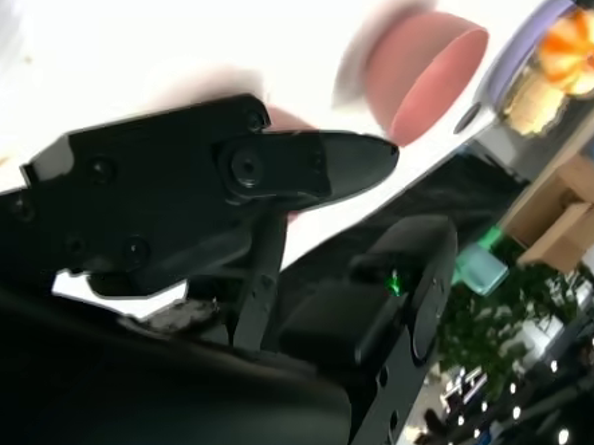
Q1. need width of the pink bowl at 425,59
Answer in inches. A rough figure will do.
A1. 4 inches

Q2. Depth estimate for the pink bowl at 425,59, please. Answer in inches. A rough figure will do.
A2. 15 inches

